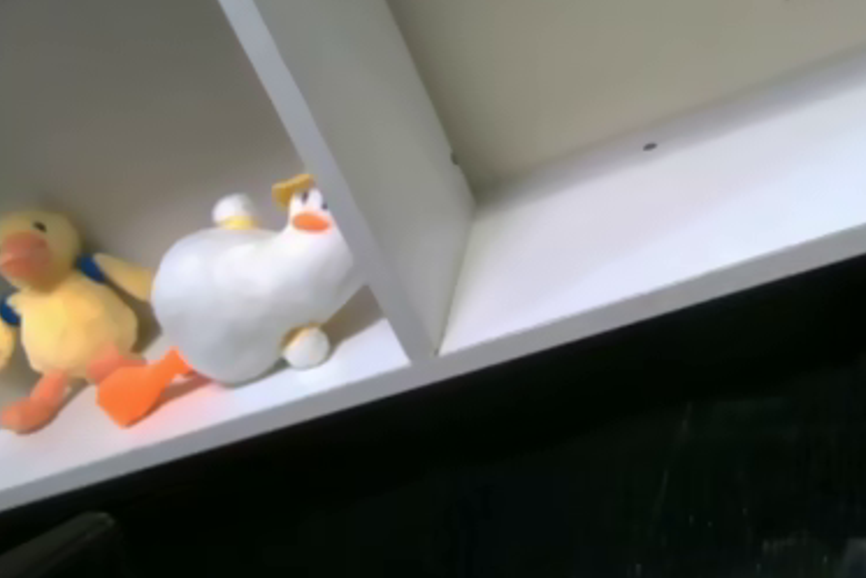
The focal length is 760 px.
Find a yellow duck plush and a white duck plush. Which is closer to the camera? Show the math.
Yellow duck plush: at (63, 309), depth ~ 45.6 cm
White duck plush: at (254, 284), depth ~ 35.2 cm
Compare the depths: 35.2 < 45.6
Closer: white duck plush
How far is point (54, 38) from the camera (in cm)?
43.4
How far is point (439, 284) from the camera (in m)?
0.366
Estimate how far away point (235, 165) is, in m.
0.465
